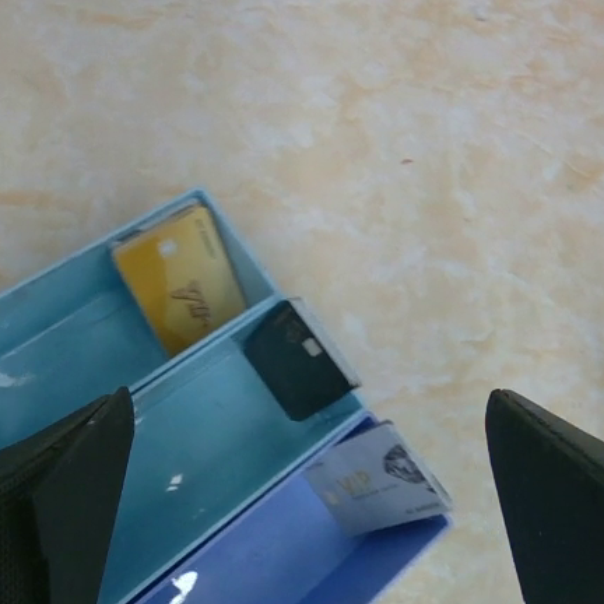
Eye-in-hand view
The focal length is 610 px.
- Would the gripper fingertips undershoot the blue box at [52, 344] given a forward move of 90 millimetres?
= yes
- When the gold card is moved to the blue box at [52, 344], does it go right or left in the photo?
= left
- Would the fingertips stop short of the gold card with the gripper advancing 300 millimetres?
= no
